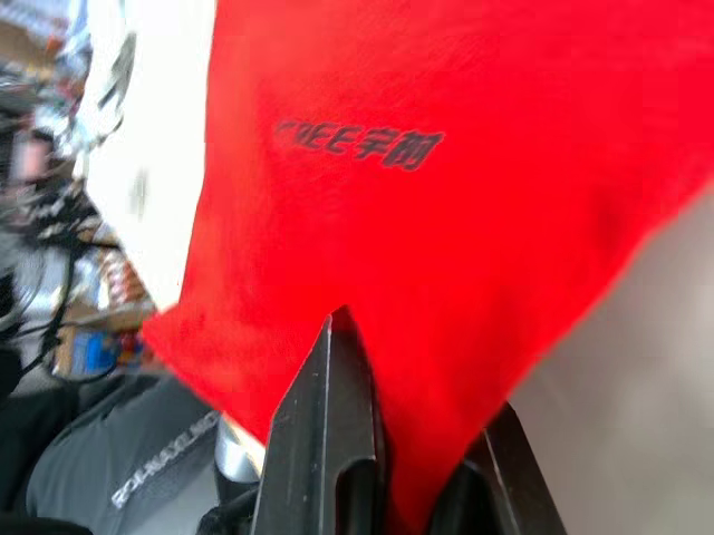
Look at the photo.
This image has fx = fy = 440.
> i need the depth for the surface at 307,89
Around 0.125 m.
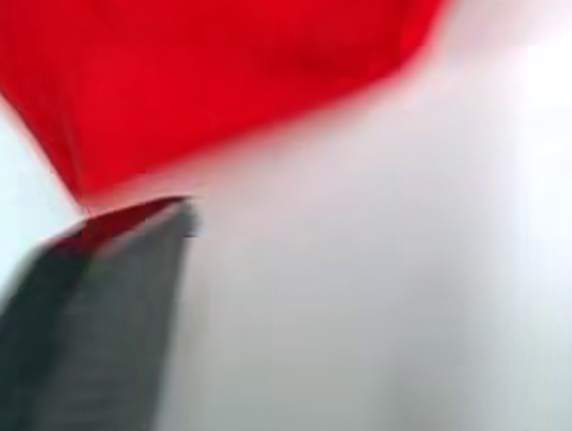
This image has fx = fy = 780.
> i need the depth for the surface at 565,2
Around 0.144 m.
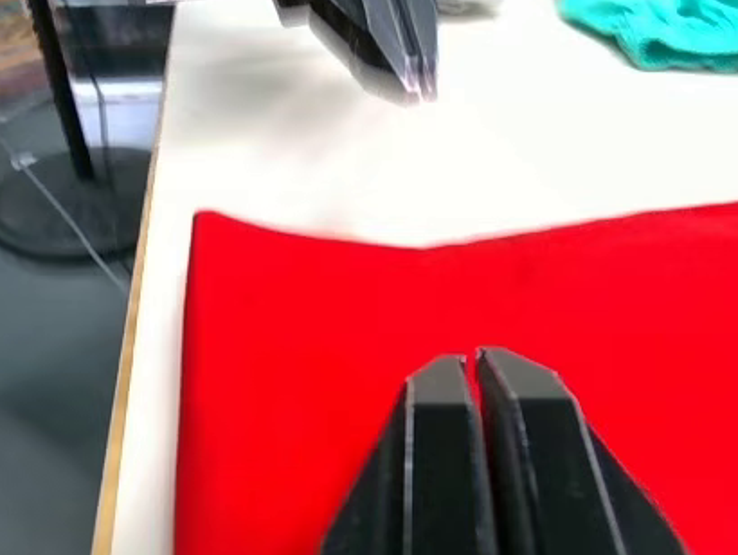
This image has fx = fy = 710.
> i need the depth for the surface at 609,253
Around 0.219 m.
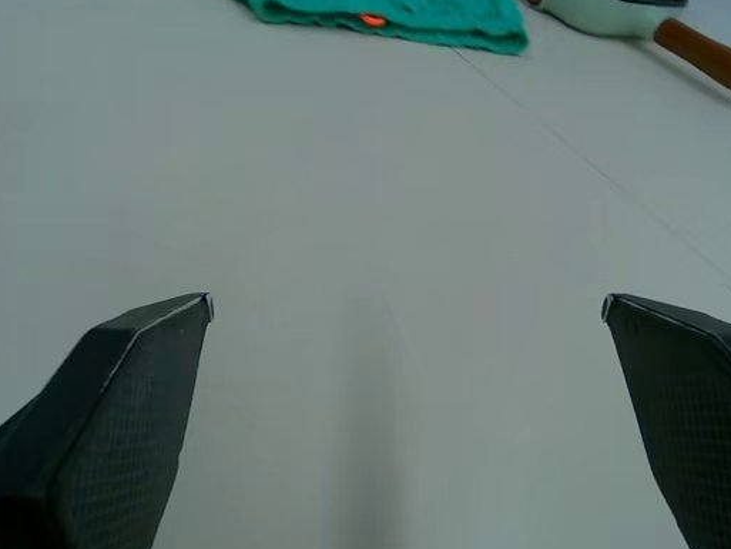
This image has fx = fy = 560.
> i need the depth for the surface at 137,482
Around 0.070 m.
